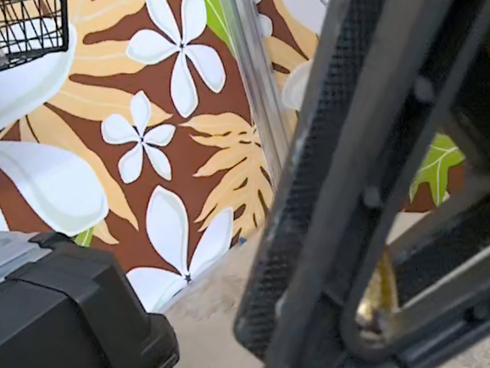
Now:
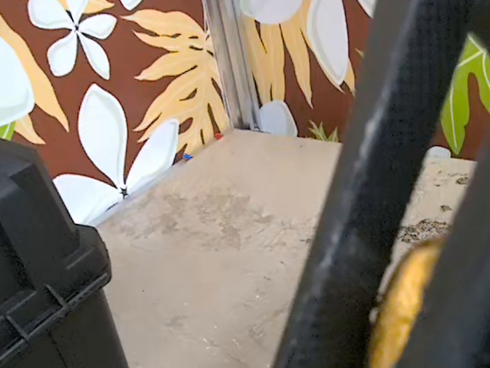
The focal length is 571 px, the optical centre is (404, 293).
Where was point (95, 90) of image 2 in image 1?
[159, 191]
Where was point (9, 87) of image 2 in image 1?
[88, 198]
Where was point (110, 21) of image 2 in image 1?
[170, 130]
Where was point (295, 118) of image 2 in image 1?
hidden
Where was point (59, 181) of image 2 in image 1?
[132, 275]
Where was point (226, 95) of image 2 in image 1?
[274, 179]
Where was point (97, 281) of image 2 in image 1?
[167, 361]
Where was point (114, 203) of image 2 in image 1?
[180, 289]
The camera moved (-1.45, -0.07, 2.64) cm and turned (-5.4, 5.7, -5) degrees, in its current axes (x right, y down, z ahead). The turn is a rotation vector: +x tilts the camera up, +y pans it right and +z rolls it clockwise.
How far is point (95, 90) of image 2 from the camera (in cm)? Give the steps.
Match in image 1: (159, 191)
Lens distortion: small, but non-square pixels can throw off triangulation
Depth by eye ≈ 61.4 cm
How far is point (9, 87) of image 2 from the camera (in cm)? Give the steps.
Match in image 1: (88, 198)
Lens distortion: small, but non-square pixels can throw off triangulation
Depth by eye ≈ 53.1 cm
